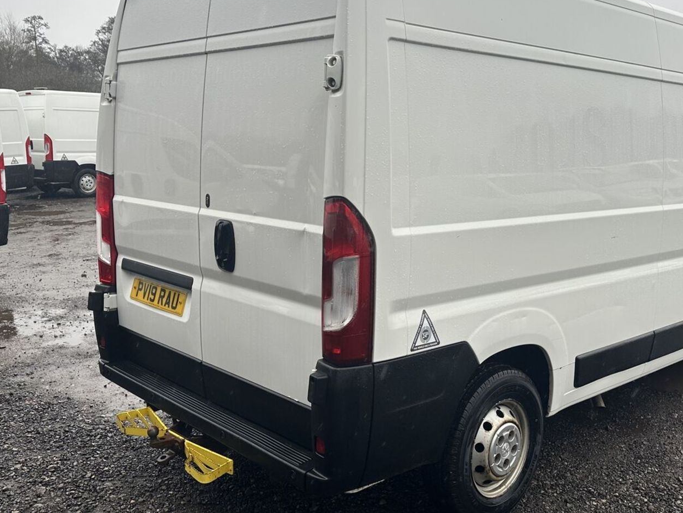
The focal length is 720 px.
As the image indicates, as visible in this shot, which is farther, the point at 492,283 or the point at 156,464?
the point at 156,464

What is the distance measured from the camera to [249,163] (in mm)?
3059

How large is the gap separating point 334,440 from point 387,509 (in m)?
1.04

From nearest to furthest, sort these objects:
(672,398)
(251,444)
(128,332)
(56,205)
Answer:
(251,444), (128,332), (672,398), (56,205)

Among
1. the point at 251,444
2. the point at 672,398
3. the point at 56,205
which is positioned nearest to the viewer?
the point at 251,444

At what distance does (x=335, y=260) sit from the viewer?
8.81 feet

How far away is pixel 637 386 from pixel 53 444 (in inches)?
159

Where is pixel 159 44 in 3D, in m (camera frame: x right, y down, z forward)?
(-0.91, -1.05, 3.56)

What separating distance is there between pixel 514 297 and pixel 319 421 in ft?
3.73

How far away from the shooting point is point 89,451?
4213mm

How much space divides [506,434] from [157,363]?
1.79 m

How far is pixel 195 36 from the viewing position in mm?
3337

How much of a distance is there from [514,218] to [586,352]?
1.02 m

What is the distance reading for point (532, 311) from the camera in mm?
3415

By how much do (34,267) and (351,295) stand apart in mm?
8290

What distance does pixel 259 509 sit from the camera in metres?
3.56

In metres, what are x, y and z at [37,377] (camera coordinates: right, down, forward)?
(-2.32, 0.92, 5.52)

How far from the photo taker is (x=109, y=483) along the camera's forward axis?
3826 millimetres

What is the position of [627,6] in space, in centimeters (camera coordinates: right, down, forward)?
(155, -135, 386)

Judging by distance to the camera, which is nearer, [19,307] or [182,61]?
[182,61]

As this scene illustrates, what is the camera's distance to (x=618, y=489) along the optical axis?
3.80 meters

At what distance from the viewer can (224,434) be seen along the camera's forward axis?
3.18m

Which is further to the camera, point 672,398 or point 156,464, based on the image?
point 672,398
